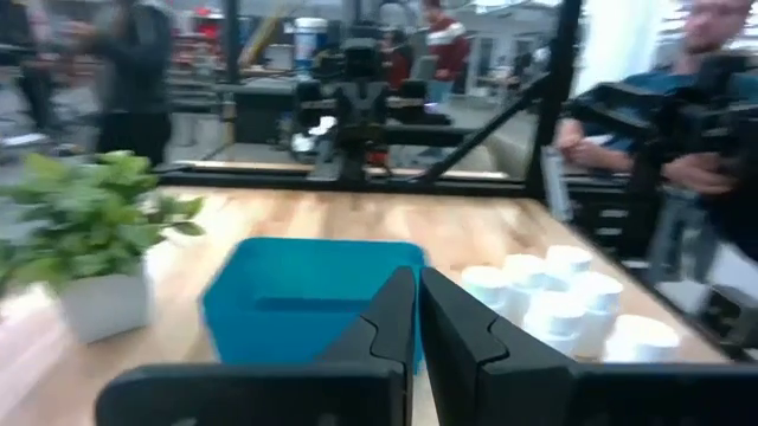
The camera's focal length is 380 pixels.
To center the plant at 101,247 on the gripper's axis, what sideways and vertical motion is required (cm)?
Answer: Left: 22.8 cm / down: 6.8 cm.
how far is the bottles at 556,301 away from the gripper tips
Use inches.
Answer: 9.9 in.
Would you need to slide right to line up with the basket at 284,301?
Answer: No.
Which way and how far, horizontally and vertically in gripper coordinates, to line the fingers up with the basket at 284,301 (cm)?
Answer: Left: 11.8 cm / down: 17.5 cm.
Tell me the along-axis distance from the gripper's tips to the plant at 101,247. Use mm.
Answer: 170 mm.
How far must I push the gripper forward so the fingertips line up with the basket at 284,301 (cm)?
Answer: 26.6 cm.
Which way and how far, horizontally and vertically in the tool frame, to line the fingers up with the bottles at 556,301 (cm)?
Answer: Right: 13.3 cm / down: 11.8 cm.
